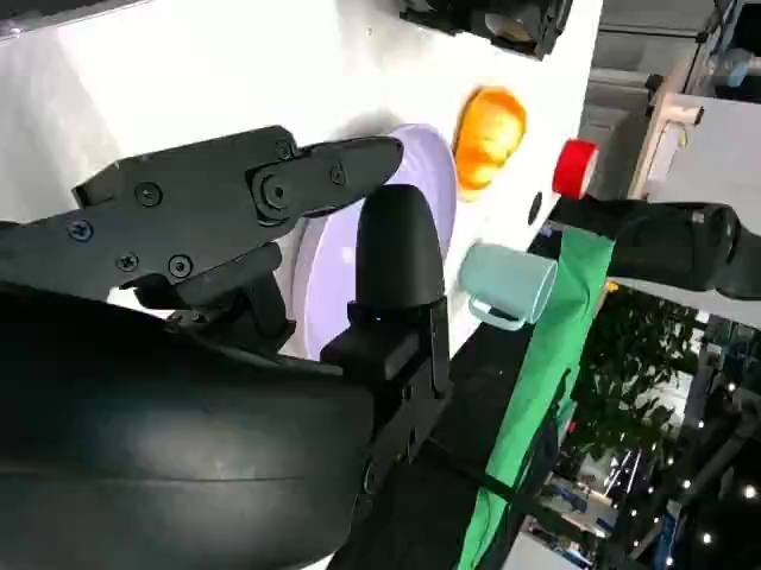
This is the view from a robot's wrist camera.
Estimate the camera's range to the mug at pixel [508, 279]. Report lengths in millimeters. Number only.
516
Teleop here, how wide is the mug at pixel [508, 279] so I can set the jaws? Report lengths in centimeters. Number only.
10.7
